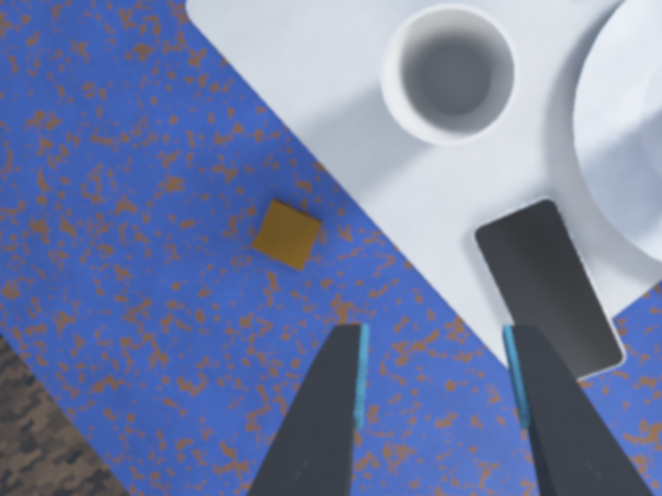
<question>how far ahead along the gripper direction is the tile @ 287,234
A) 48.0 cm B) 28.3 cm C) 81.2 cm D) 16.7 cm</question>
<answer>B)</answer>
<question>Along the gripper's forward direction, how far do the fingertips have left to the phone?
A) 6.6 cm B) 23.9 cm C) 12.6 cm D) 45.2 cm</question>
<answer>B)</answer>
<question>The tile @ 287,234 right of the gripper?
A) No B) Yes</question>
<answer>A)</answer>
<question>Per the end effector's camera, does it need to go up or down to point at the point at 410,342?
A) down B) up</question>
<answer>A)</answer>
<question>Robot self-check: advance 20 cm in gripper direction; still short of the point at 410,342?
A) No B) Yes</question>
<answer>B)</answer>
<question>Would the gripper have to move left or right to meet the phone?
A) right B) left</question>
<answer>A)</answer>
<question>Which way is the point at 410,342 from the fingertips, left or right, and how far?</question>
<answer>Left: 0.1 cm</answer>
